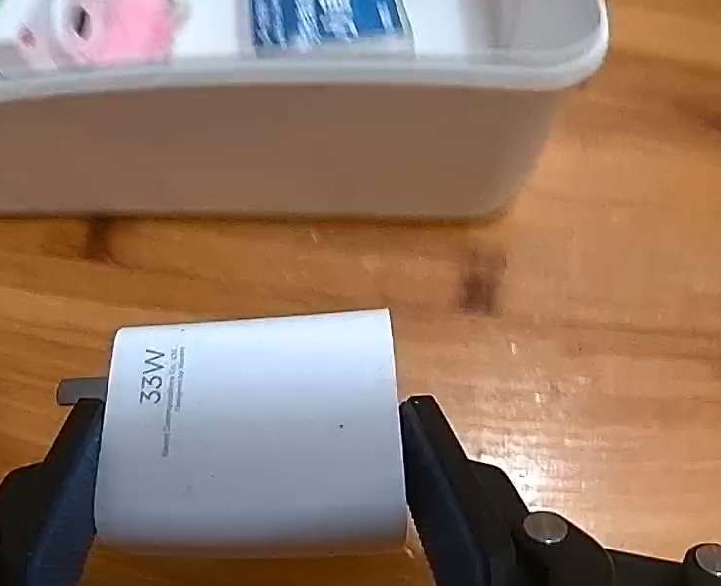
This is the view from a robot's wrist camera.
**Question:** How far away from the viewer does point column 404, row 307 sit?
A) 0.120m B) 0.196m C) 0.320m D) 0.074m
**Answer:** B)

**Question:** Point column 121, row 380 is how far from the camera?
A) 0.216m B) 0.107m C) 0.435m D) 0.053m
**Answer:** B)

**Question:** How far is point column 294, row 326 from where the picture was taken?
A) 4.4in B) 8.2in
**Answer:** A)

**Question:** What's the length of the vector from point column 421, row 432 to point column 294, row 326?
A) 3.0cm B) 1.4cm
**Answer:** A)

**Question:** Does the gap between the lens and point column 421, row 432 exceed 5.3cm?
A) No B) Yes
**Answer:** B)

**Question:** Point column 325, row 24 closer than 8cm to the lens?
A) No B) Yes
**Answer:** A)

